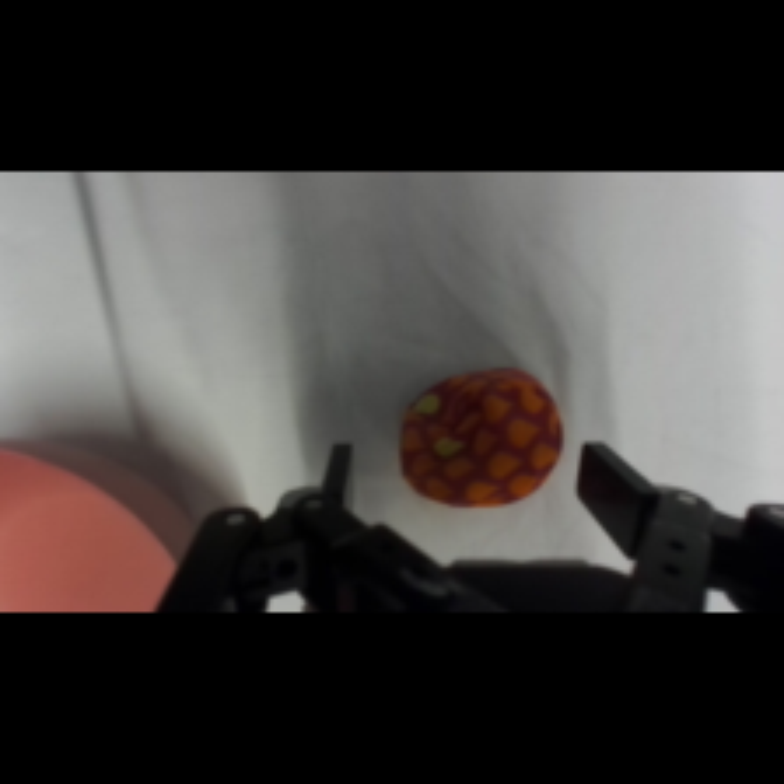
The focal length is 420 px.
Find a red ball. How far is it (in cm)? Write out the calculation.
Position in the image: (481, 435)
Edges: (400, 437), (561, 437)
Size in the image = 561 - 400 = 161 px
Actual size ~ 6.4 cm
Distance = focal length * actual size / size in the image = 420 * 6.4 / 161 = 16.7 cm
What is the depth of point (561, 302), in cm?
20.2
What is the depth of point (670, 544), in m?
0.084
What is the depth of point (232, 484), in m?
0.207
